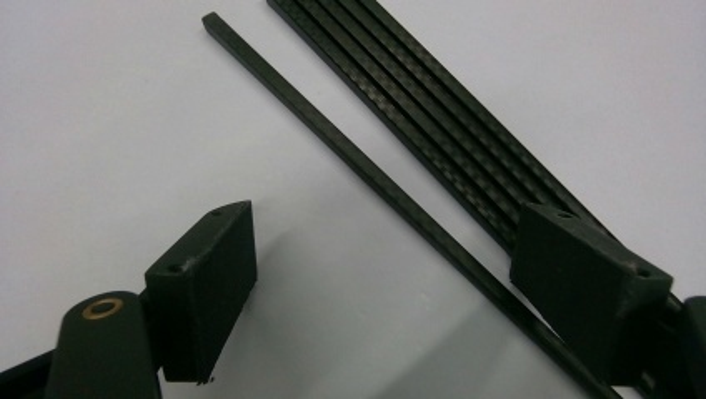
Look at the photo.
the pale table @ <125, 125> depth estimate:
12.5 cm
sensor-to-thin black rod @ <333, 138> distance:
12.1 cm
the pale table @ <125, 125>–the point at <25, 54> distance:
5.5 cm
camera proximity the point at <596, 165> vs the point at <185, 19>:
the point at <596, 165>
